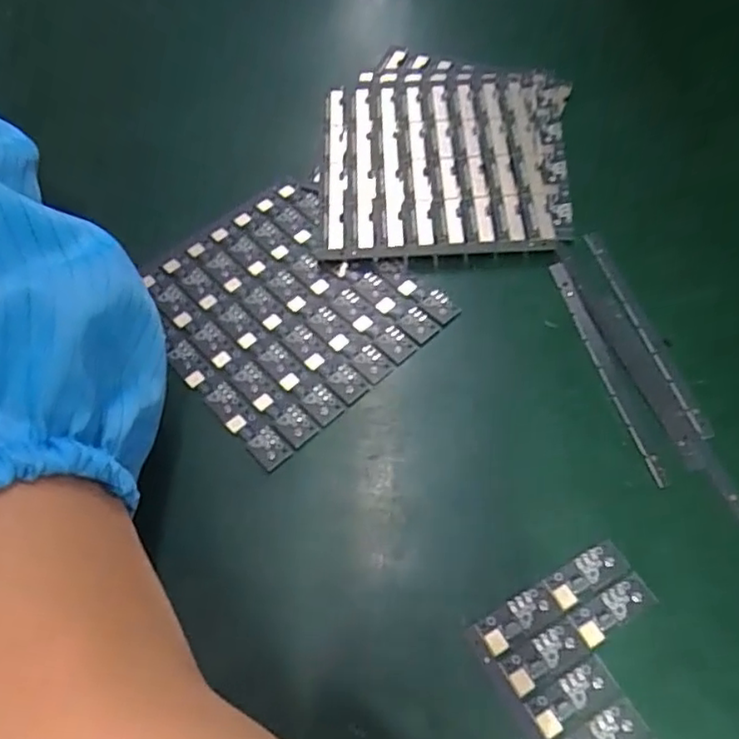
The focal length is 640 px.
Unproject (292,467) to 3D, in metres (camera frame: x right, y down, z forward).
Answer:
(-0.026, 0.033, 0.219)

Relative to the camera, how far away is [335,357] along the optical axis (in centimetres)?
24.1

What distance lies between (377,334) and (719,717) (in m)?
0.159

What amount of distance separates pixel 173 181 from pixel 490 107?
0.175 meters

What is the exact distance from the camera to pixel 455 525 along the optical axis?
0.688 feet

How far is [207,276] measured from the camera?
0.263 m

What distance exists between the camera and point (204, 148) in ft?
1.055

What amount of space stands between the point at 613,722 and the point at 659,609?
3.6 centimetres

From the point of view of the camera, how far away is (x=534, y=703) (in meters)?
0.181

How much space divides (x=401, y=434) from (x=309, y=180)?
0.130 m

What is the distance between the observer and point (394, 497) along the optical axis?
0.214 metres

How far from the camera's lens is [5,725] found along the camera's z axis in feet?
0.401

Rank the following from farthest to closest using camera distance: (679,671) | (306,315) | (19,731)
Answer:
1. (306,315)
2. (679,671)
3. (19,731)

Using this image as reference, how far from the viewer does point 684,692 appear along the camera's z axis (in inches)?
7.14

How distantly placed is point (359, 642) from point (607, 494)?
0.093m

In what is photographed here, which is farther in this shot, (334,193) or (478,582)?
(334,193)

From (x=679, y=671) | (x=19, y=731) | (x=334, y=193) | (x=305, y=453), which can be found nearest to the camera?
(x=19, y=731)

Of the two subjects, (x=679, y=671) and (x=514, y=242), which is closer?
(x=679, y=671)

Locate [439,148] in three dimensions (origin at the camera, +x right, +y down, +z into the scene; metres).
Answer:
(0.031, -0.098, 0.285)

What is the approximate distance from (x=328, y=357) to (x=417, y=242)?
0.197ft

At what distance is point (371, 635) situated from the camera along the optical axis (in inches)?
7.55

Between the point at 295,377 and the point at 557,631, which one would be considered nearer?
the point at 557,631

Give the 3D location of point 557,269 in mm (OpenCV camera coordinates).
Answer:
(75, -40, 254)
